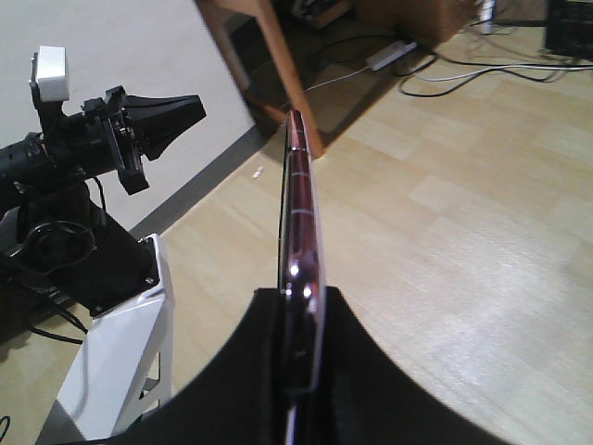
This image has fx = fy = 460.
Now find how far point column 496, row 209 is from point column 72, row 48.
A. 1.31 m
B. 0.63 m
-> A
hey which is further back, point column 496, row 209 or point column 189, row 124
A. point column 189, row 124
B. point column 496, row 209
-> B
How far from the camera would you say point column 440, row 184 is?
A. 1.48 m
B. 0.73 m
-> A
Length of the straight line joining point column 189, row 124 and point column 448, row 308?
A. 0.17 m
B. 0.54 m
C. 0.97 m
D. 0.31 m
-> C
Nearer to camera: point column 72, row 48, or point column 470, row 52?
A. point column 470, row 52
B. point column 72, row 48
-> B
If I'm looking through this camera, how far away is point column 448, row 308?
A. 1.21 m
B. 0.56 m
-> A
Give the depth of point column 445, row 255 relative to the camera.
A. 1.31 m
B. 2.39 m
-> A
